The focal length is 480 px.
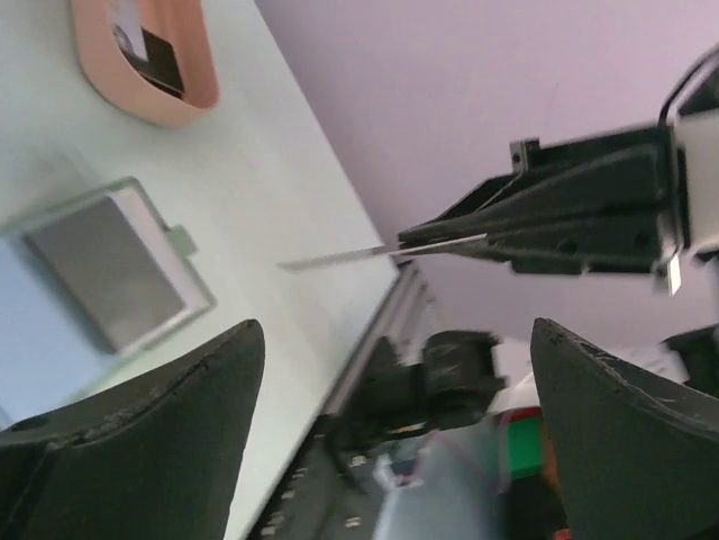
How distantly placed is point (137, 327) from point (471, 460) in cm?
56.5

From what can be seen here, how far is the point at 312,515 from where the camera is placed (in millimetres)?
405

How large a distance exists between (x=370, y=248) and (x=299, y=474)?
34.6cm

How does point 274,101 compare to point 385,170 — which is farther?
point 385,170

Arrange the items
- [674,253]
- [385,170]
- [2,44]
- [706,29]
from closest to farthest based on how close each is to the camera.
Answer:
[674,253] < [2,44] < [706,29] < [385,170]

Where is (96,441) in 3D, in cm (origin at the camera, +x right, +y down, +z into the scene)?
(-3.7, 2.4, 7.0)

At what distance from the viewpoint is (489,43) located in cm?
63.0

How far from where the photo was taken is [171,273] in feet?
1.075

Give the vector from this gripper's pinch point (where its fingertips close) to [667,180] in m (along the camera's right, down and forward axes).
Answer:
(0.125, -0.058, 0.052)

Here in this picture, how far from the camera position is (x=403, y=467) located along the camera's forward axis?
21.54 inches

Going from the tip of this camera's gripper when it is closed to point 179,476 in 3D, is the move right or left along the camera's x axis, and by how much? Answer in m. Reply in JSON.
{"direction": "left", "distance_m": 0.046}

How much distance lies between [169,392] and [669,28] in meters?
0.701

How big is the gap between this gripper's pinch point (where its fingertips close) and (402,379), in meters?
0.365

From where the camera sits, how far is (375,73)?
2.272 feet

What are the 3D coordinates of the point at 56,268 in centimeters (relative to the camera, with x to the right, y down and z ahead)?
(-17.3, -0.1, 29.1)

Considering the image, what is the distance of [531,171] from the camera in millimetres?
255

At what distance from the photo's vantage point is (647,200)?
20.5 centimetres

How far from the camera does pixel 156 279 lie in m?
0.322

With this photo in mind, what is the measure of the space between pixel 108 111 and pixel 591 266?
35.8 centimetres

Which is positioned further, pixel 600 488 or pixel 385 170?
pixel 385 170

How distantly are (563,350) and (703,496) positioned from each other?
56mm

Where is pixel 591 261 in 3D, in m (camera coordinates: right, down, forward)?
(0.111, -0.004, 0.222)

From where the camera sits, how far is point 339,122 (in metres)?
0.737

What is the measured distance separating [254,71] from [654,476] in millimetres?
600

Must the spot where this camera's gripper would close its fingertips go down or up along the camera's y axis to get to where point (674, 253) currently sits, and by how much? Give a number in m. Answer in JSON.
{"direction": "up", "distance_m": 0.026}

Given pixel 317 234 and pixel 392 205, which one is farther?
pixel 392 205

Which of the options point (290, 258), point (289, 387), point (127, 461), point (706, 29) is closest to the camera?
point (127, 461)
